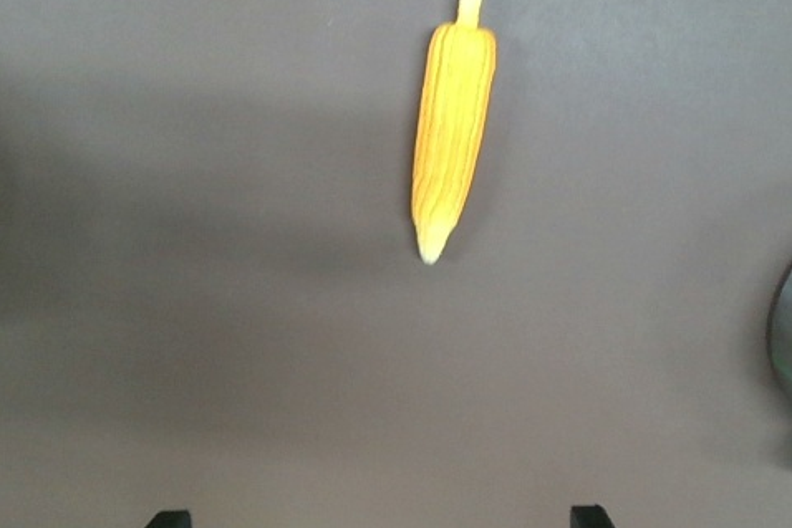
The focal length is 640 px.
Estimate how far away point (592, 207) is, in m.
0.52
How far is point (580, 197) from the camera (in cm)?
51.6
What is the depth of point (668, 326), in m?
0.55
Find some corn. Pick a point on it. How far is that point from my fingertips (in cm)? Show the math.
Where the fingertips would meet: pixel (384, 515), depth: about 16.4 cm
Corn: pixel (461, 60), depth: about 45.2 cm
Ahead = object depth - fingertip depth = 45.2 - 16.4 = 28.8 cm
Right of the fingertips: about 3.5 cm
Down from the fingertips: about -21.6 cm
Total distance = sqrt(ahead^2 + right^2 + down^2) = sqrt(28.8^2 + 3.5^2 + (-21.6)^2) = 36.2 cm
